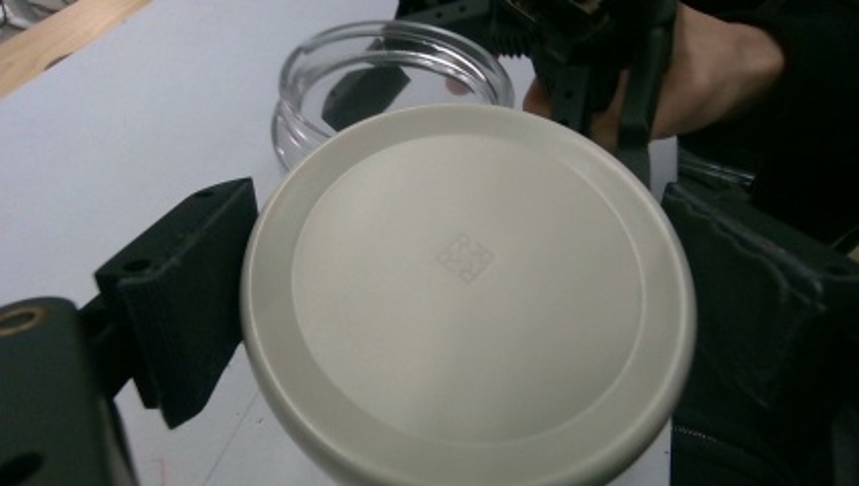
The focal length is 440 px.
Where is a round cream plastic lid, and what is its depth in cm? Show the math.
Pixel: (466, 294)
Opposite edges: (242, 294), (693, 294)
Apparent span = 693 - 242 = 451 px
True span ≈ 7.9 cm
Distance from the camera = focal length × true span / apparent span = 440 × 7.9 / 451 = 7.7 cm
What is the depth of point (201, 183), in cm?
29.9
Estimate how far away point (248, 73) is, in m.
0.37
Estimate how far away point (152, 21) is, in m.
0.42
